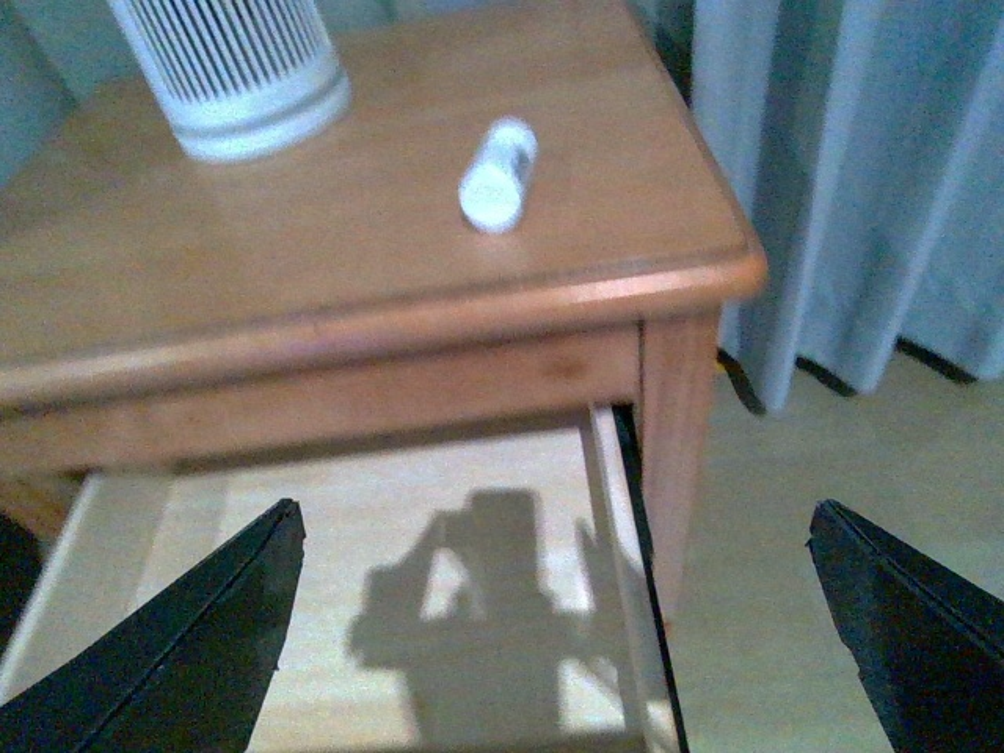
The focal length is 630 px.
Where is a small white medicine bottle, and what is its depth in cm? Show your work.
Pixel: (498, 174)
Edge pixels: (470, 167), (528, 182)
Span in pixels = √((528 − 470)² + (182 − 167)²) = 60 px
Actual span ≈ 2.9 cm
Depth = focal length × actual span / span in pixels = 630 × 2.9 / 60 = 30.4 cm
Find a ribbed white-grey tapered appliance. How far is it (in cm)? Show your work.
Pixel: (231, 71)
Edge pixels: (146, 80), (349, 80)
Span in pixels = 349 − 146 = 203 px
Actual span ≈ 12.7 cm
Depth = focal length × actual span / span in pixels = 630 × 12.7 / 203 = 39.4 cm
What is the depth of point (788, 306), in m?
0.696
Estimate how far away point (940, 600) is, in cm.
7.5
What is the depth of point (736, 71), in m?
0.549
